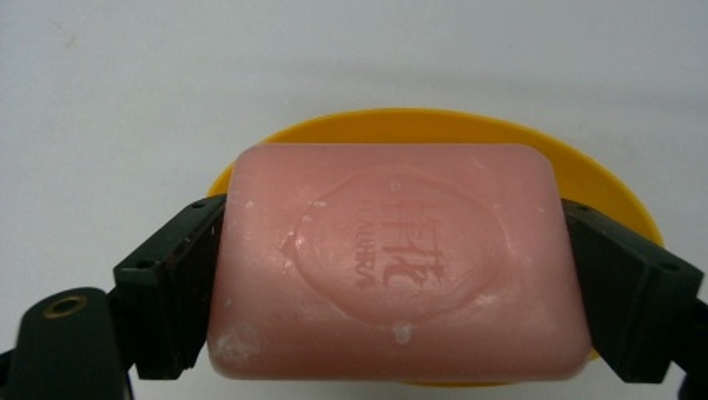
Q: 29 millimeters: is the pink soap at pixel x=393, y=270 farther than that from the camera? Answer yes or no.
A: yes
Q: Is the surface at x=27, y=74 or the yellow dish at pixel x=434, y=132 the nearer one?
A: yellow dish at pixel x=434, y=132
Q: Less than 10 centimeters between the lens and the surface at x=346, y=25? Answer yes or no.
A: no
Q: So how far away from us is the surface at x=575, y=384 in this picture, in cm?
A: 13.4
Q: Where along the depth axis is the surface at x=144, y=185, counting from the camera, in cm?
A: 18.4
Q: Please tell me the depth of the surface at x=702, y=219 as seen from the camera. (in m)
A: 0.142
